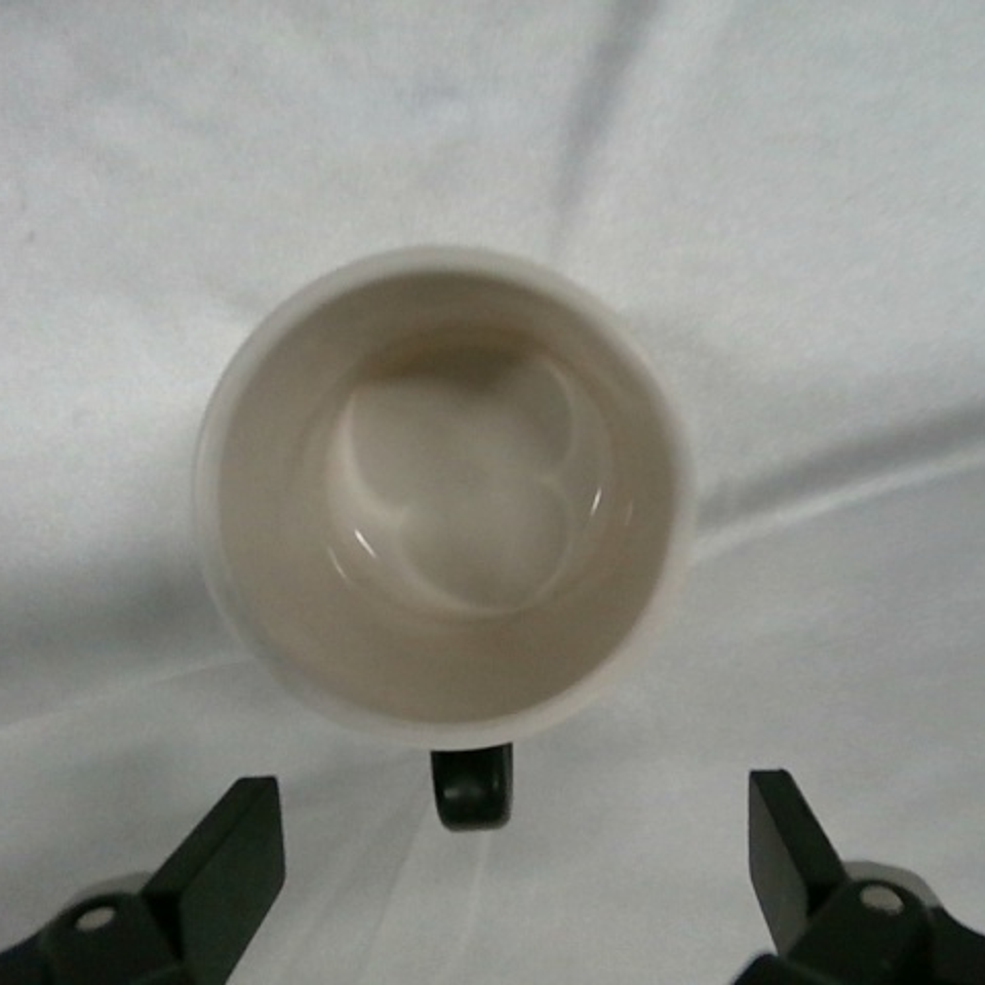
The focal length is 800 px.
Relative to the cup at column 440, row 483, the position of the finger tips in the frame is lower.
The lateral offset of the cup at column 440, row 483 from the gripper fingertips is 2.6 cm to the left.
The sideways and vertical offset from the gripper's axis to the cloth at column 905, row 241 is 11.2 cm to the right and 12.7 cm up.
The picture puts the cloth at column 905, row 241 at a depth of 23.7 cm.
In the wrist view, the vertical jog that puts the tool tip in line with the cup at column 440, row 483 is 5.5 cm up.
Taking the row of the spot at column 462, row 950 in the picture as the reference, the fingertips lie above it.
